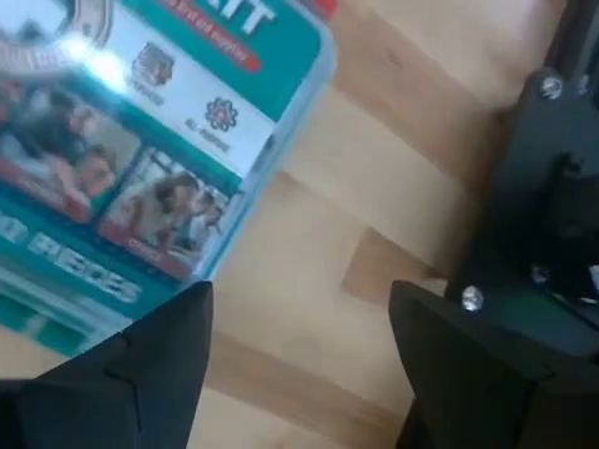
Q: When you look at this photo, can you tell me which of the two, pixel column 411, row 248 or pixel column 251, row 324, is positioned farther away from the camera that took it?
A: pixel column 411, row 248
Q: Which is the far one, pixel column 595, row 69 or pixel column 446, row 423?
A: pixel column 595, row 69
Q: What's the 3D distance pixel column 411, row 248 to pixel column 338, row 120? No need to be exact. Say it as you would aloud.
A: seven centimetres
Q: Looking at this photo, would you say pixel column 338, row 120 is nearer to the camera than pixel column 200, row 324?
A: no
